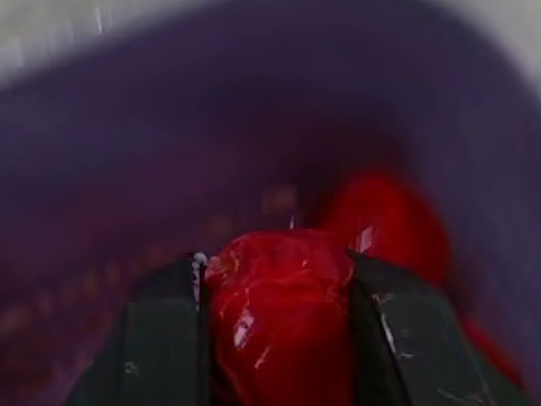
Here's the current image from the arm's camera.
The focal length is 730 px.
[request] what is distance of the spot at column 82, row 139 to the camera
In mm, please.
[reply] 130
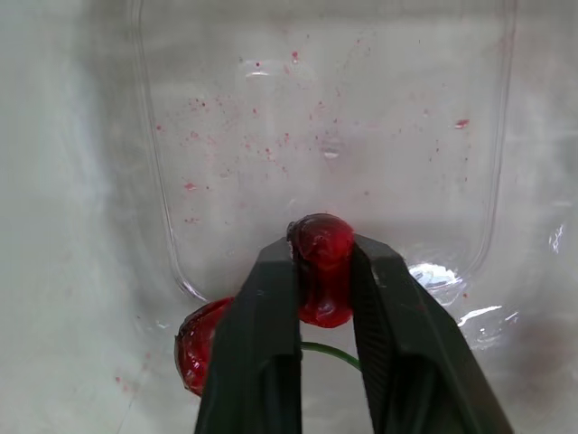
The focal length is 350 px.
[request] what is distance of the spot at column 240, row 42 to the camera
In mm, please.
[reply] 100
